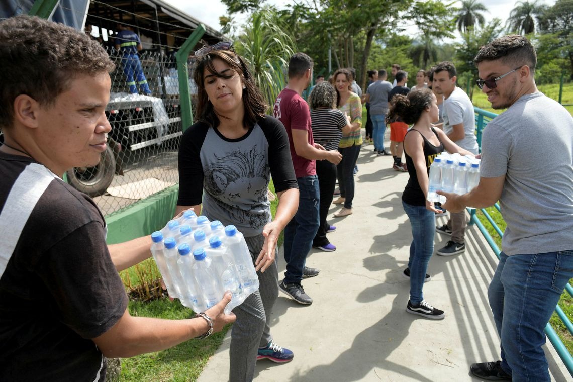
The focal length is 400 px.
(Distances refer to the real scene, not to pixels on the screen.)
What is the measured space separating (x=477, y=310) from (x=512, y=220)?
164cm

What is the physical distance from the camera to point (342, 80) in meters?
5.92

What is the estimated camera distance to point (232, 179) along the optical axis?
2.24 meters

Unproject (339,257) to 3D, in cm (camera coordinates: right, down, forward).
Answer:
(62, 77, 462)

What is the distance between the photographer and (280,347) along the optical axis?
2.91 meters

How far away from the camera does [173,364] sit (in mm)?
2836

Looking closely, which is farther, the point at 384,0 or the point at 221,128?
the point at 384,0

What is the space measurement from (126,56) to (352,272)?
601cm

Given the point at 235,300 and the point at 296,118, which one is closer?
the point at 235,300

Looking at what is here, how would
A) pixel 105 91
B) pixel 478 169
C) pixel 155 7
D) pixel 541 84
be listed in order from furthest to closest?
pixel 541 84 > pixel 155 7 > pixel 478 169 > pixel 105 91

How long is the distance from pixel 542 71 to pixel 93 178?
32208 mm

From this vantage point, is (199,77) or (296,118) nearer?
(199,77)

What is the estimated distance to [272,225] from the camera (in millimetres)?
2014

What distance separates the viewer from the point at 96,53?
1.11 meters

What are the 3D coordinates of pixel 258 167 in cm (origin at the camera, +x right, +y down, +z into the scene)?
(-16, -14, 230)

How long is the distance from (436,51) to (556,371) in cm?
7589

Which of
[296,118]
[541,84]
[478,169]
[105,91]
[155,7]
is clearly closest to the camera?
[105,91]

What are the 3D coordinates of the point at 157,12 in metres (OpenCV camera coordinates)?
(-2.94, -4.07, 9.01)

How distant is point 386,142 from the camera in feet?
38.0

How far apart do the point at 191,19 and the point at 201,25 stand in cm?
644

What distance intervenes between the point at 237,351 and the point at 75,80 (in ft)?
5.53

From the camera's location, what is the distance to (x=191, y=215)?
6.51 feet

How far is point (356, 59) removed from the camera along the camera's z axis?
1219 inches
